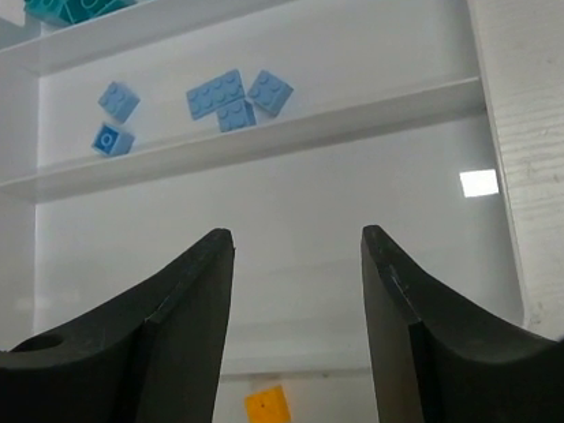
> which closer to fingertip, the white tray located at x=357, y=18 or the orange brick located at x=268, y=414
orange brick
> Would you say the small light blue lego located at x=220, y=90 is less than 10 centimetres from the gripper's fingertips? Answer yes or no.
No
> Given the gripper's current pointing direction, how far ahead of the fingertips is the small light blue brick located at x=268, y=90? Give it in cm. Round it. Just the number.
12
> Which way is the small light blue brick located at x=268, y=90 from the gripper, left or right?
left
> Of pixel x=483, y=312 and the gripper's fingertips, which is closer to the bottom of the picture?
Pixel x=483, y=312
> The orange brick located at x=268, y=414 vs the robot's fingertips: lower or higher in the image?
Lower
